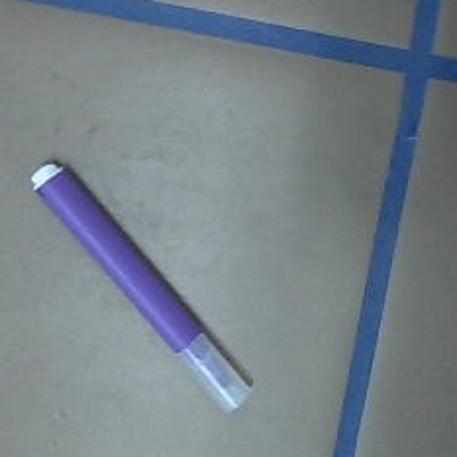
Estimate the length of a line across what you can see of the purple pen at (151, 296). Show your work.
Actual size: about 13.5 cm
Edge pixels: (41, 166), (242, 402)
Apparent size = sqrt((242 - 41)^2 + (402 - 166)^2) = 310 px
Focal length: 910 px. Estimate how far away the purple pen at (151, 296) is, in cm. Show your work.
Distance = focal length * actual size / apparent size = 910 * 13.5 / 310 = 39.6 cm
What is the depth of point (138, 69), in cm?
38.7
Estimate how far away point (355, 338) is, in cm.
41.2
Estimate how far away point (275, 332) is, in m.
0.41
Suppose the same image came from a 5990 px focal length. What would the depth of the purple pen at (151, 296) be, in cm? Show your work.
Distance = focal length * actual size / apparent size = 5990 * 13.5 / 310 = 260.9 cm
